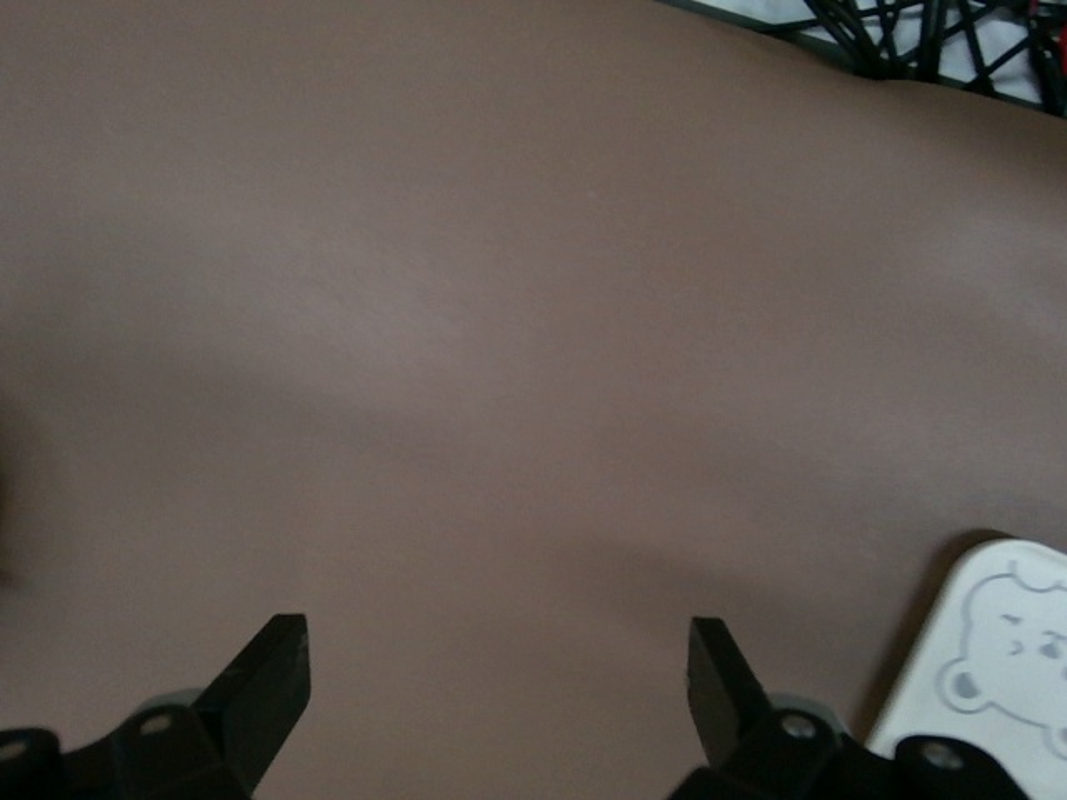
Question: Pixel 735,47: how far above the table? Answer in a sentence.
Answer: Its height is 0.0cm.

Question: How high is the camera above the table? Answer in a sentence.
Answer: The camera is at 37.5cm.

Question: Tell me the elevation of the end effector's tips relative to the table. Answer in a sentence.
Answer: The drop is 21.4cm.

